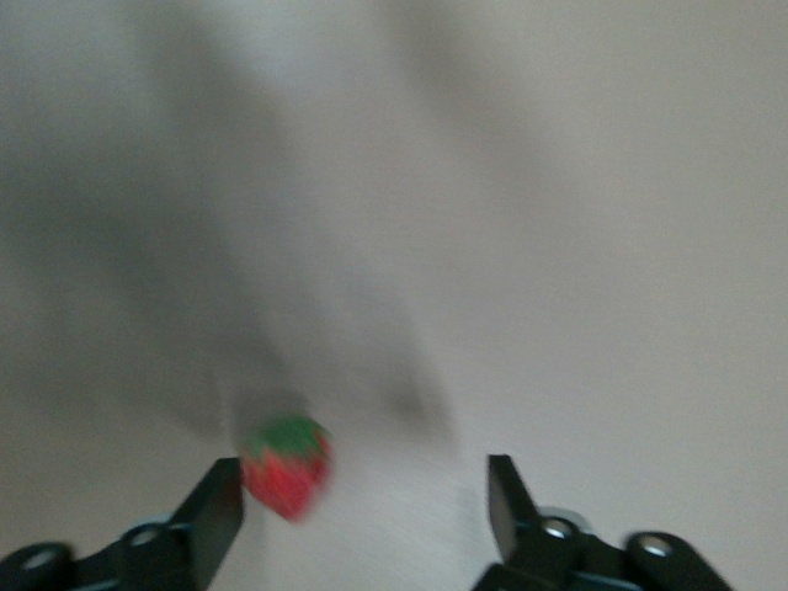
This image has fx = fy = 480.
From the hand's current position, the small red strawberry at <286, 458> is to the left.
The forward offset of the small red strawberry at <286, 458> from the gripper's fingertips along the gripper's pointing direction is 0.9 cm.
